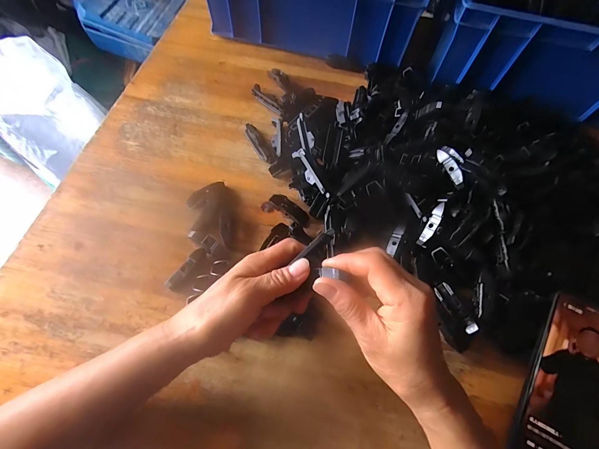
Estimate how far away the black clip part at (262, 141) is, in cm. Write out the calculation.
Edge pixels: (247, 123), (272, 163)
Physical size: about 6.3 cm
Size in the image = sqrt((272 - 247)^2 + (163 - 123)^2) = 47 px
Focal length: about 300 px
Depth = focal length * physical size / size in the image = 300 * 6.3 / 47 = 40.2 cm
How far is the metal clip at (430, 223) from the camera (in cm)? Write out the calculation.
Edge pixels: (443, 201), (421, 245)
Physical size: about 5.3 cm
Size in the image = sqrt((443 - 421)^2 + (245 - 201)^2) = 49 px
Depth = focal length * physical size / size in the image = 300 * 5.3 / 49 = 32.4 cm
